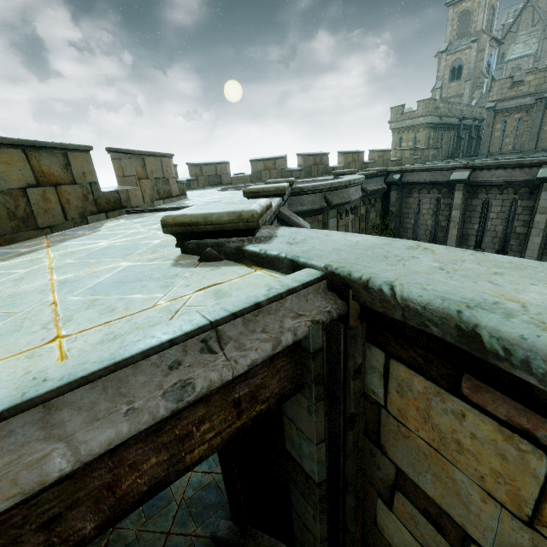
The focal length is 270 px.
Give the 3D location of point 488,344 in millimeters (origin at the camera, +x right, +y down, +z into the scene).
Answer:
(773, 257, 984)

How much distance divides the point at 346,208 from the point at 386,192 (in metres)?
7.67

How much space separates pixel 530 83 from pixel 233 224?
103 feet

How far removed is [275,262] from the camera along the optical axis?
1.98m

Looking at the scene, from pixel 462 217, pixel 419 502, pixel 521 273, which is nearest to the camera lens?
pixel 521 273

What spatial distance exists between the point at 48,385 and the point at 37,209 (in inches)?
192

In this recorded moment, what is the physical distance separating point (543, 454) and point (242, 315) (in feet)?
4.22

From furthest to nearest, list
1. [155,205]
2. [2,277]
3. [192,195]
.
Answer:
[192,195], [155,205], [2,277]

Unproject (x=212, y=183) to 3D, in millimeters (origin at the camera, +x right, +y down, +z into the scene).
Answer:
(-3746, -5527, 16766)

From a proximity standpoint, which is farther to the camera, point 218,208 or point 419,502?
point 218,208

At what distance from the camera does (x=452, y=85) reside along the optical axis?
4259 cm

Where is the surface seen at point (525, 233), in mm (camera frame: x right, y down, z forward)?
(11432, -1805, 12422)

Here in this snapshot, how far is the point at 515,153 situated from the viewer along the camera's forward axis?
23.2 m

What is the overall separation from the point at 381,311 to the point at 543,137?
3120 cm

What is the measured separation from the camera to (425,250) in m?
1.75

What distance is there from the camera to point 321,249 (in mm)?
1979

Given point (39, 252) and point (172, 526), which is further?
point (172, 526)

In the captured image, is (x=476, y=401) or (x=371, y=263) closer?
(x=476, y=401)

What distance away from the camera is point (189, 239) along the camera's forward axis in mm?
2625

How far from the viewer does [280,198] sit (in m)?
5.53

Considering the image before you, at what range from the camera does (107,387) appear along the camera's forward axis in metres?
1.00

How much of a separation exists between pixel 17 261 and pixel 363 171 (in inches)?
649

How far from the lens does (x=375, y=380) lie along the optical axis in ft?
5.72
